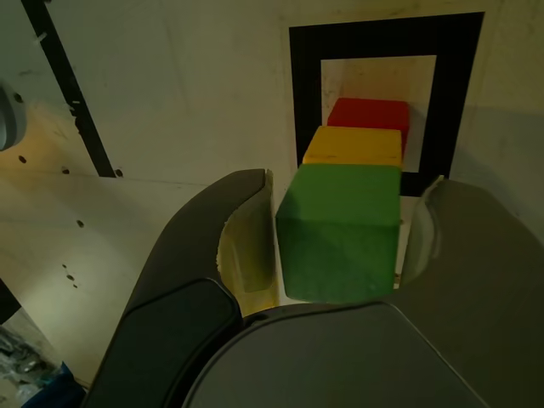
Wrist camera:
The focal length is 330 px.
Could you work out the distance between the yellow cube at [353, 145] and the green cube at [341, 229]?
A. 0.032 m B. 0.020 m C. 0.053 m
C
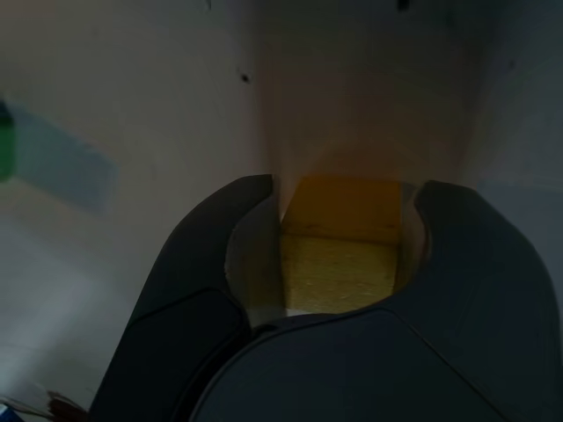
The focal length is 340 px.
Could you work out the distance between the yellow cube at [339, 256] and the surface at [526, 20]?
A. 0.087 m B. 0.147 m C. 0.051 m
A
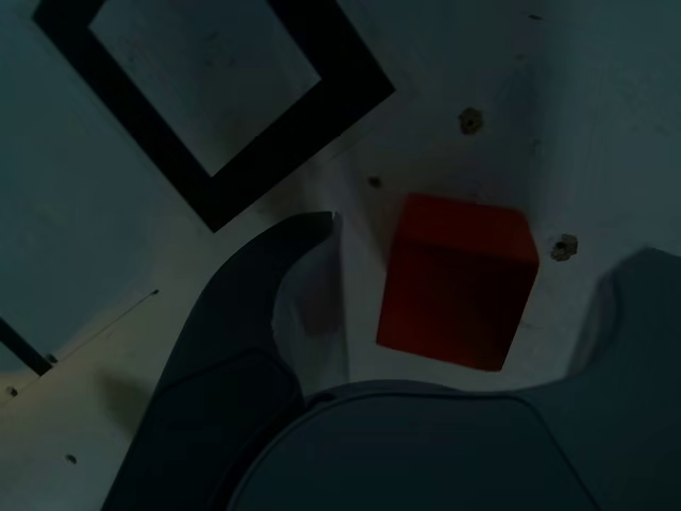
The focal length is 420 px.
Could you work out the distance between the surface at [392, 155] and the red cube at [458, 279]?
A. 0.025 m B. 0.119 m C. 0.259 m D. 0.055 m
D
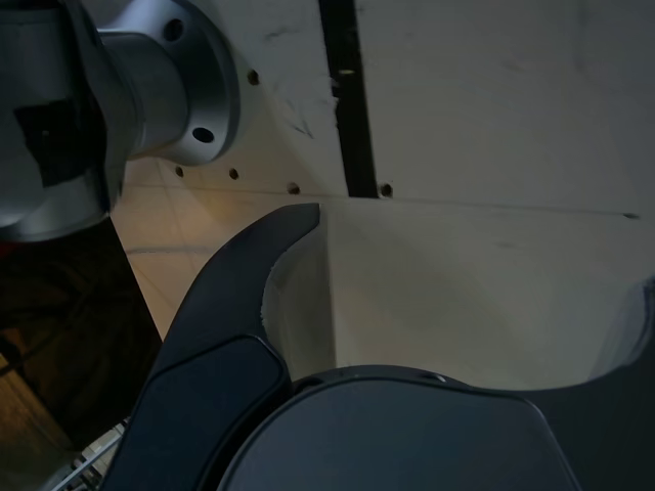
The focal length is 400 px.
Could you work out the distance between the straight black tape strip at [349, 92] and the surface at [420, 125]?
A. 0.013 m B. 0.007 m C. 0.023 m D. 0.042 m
D
